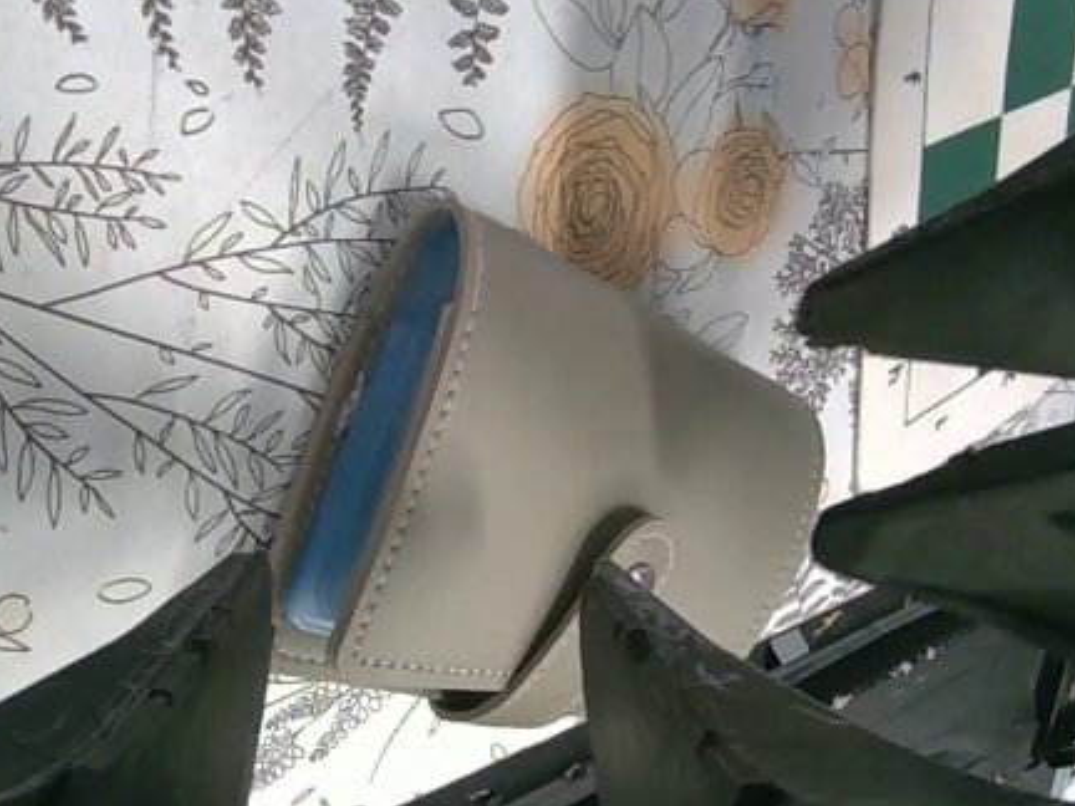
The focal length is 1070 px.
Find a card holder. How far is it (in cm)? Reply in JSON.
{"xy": [543, 441], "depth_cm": 16.8}
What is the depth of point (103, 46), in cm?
13.4
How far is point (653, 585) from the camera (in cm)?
18.9
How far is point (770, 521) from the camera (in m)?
0.210
